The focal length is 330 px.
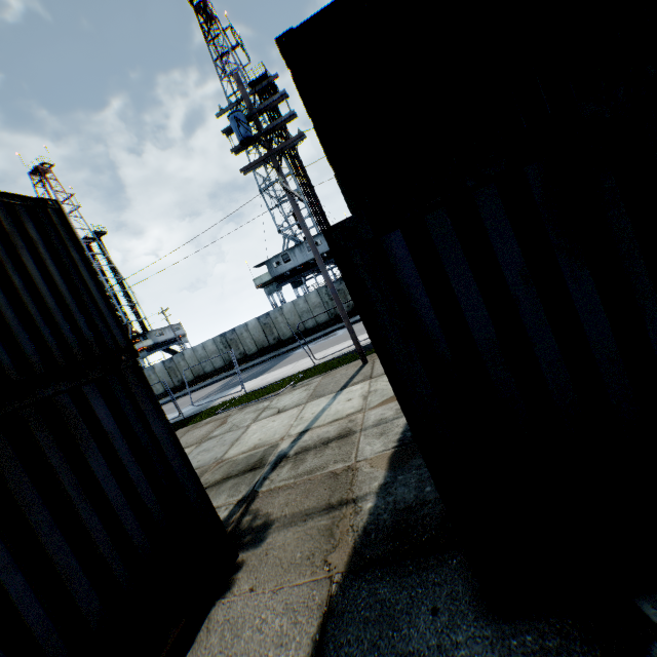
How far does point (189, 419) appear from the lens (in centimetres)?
1558

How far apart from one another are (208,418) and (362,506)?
11.1 m

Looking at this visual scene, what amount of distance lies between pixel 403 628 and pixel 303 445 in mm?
4402

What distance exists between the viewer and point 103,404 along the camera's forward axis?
3502 millimetres

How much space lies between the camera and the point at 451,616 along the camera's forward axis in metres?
2.52

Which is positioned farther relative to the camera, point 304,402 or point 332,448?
point 304,402

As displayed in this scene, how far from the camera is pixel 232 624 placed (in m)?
3.33

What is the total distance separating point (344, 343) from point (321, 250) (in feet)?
52.6

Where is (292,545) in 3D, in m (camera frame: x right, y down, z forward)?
(-0.45, 2.68, 4.06)

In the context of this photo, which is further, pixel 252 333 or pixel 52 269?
pixel 252 333

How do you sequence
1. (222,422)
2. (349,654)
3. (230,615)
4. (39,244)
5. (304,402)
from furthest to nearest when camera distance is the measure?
1. (222,422)
2. (304,402)
3. (39,244)
4. (230,615)
5. (349,654)

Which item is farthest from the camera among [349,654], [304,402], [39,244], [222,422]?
[222,422]

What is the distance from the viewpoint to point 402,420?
19.5 feet

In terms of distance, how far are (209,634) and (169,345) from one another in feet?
165

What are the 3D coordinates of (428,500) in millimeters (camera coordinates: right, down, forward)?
(1152, 1978, 3779)

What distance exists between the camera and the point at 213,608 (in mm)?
3648

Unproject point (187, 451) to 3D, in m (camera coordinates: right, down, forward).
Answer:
(-4.43, 3.85, 10.31)

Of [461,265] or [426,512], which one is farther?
[426,512]

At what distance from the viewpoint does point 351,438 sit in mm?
6137

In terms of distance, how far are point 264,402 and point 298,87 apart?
32.2 ft

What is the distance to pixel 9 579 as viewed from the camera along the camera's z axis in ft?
7.75

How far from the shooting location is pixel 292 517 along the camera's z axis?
4.60 m

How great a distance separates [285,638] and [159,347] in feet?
163
